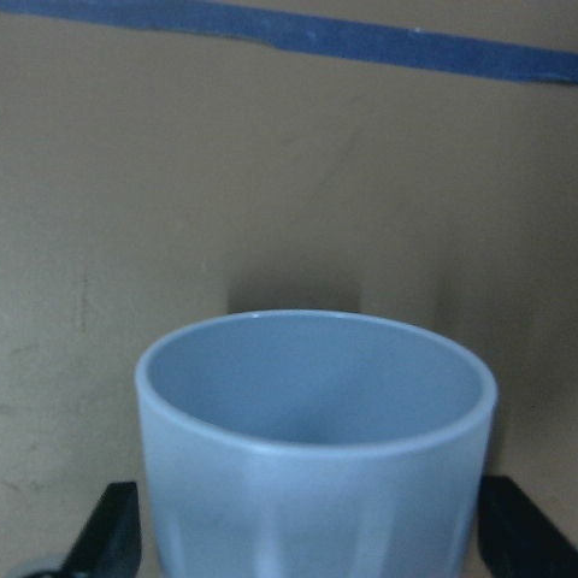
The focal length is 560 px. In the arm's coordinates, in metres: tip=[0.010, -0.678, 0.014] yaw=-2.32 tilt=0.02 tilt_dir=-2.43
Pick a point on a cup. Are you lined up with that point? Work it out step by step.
Cup: pixel (278, 424)
Where the gripper would land: (301, 468)
Offset right in the image ~ -0.006 m
Offset up in the image ~ 0.017 m
Image right, in the arm's axes = (cos(yaw), sin(yaw)) = (cos(-2.32), sin(-2.32)) = (-0.681, -0.732)
Image up, in the arm's axes = (-sin(yaw), cos(yaw)) = (0.732, -0.681)
Move = offset right * image right + offset up * image up = -0.006 * (-0.681, -0.732) + 0.017 * (0.732, -0.681) = (0.017, -0.007) m
Goal = tip + move = (0.010, -0.678) + (0.017, -0.007) = (0.027, -0.685) m
Distance to move = sqrt(0.017**2 + (-0.007)**2) = 0.018 m
Lined up (within 0.02 m)? 0.018 < 0.02, so yes
